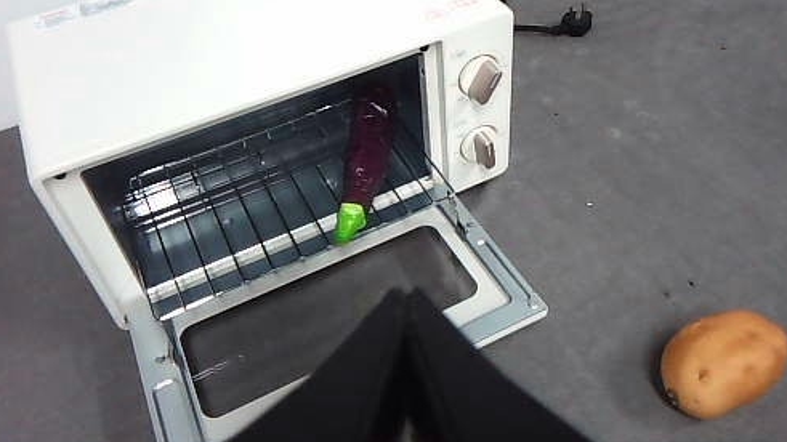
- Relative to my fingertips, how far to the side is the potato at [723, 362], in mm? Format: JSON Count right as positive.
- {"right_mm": 214}
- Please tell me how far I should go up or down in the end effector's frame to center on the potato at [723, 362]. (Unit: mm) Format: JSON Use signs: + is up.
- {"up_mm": -227}
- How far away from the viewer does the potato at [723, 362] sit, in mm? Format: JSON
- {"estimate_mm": 494}
